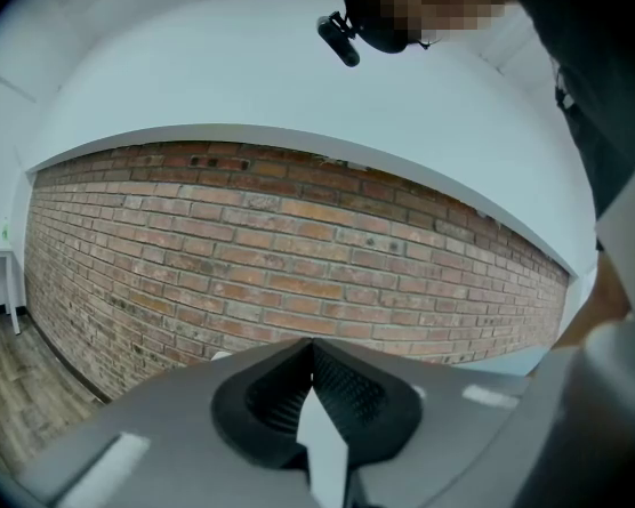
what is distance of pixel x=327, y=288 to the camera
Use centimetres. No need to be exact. 52
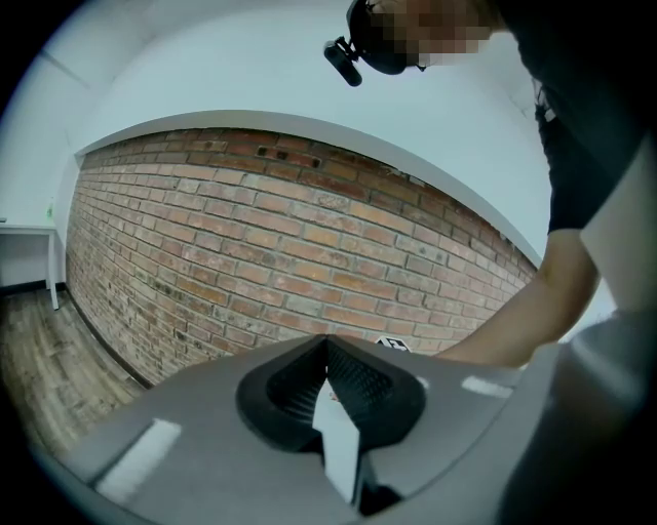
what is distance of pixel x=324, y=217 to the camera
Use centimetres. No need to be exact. 47
